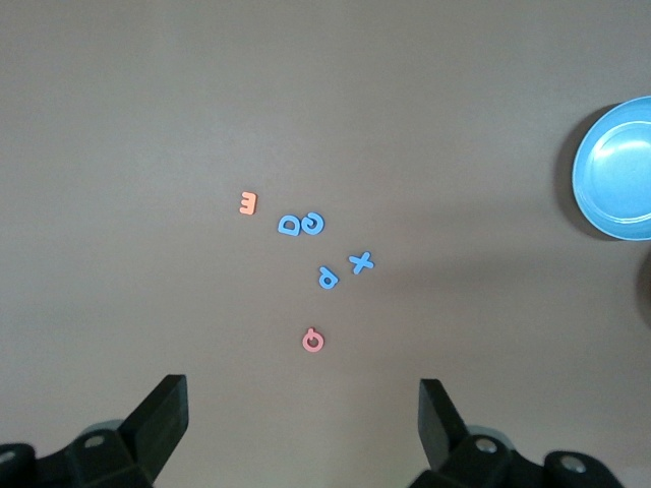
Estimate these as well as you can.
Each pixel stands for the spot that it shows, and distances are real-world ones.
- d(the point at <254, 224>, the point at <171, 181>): 141 millimeters
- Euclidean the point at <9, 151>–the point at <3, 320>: 274 millimeters
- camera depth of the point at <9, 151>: 596 millimeters
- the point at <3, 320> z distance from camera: 641 millimeters
